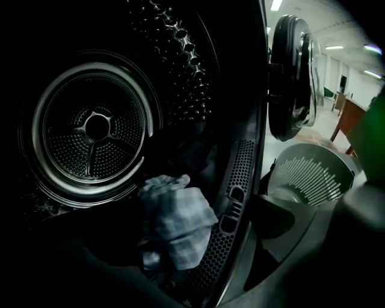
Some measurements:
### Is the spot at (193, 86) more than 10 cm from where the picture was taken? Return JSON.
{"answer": true}

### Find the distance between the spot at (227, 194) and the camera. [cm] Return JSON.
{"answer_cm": 13.8}

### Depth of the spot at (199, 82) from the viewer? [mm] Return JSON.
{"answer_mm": 260}

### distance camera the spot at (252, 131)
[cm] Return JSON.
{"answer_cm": 18.4}

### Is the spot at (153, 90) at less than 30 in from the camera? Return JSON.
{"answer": true}

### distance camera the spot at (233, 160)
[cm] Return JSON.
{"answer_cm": 17.7}

